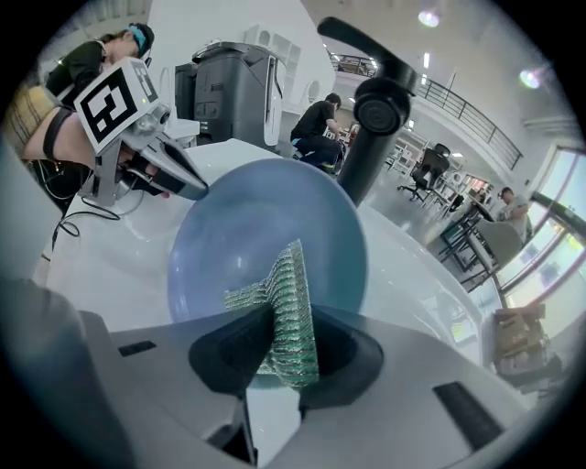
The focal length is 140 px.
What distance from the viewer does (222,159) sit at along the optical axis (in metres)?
0.251

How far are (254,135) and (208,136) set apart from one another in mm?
367

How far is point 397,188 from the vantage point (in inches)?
91.17

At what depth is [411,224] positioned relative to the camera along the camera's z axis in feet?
4.485

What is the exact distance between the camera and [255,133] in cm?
95.1

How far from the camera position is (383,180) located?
2.310 meters

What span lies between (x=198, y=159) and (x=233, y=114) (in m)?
0.857

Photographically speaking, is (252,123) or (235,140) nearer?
(235,140)

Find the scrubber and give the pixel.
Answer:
(290, 276)

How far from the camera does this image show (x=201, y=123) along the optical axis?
79.0cm

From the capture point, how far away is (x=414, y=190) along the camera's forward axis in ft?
6.968

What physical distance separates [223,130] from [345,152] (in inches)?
57.65

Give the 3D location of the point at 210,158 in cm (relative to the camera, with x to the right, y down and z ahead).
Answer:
(-17.1, -16.8, 25.0)

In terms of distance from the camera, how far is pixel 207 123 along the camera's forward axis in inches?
30.73

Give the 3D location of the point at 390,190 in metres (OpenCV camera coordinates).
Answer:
(1.774, -0.811, 2.047)

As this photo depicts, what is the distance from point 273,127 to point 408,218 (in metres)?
1.909
